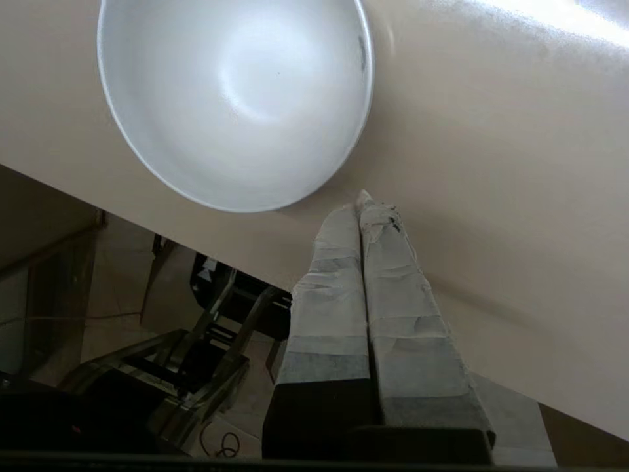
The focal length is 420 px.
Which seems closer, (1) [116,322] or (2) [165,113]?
(2) [165,113]

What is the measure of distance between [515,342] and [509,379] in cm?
2.7

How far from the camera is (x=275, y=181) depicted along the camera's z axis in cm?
19.3

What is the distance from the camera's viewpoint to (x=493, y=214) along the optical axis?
20.6 cm

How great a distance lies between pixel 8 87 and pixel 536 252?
0.299 meters

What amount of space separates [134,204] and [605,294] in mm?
264

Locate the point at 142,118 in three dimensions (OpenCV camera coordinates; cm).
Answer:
(-7.5, -5.1, 18.5)

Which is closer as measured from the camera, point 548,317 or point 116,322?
point 548,317

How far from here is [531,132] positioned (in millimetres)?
187

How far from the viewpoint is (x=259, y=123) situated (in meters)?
0.212

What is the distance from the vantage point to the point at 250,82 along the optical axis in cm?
20.6

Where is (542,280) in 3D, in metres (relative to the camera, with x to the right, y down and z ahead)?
(0.118, 0.023, 0.213)

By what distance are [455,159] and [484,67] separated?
0.137 ft

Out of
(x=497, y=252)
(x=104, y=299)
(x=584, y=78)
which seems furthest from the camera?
(x=104, y=299)

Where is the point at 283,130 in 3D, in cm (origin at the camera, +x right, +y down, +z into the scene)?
(-1.5, -5.3, 21.1)

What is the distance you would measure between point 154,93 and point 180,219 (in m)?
0.081

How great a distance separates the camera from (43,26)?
0.717 feet

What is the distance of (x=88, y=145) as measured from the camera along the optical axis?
24.2 centimetres

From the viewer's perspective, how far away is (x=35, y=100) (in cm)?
23.7

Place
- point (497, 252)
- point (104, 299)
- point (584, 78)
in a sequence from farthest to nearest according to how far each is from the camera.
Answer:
point (104, 299)
point (497, 252)
point (584, 78)

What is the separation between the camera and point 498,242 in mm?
211

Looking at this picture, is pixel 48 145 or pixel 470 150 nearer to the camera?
pixel 470 150

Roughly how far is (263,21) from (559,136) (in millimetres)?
144
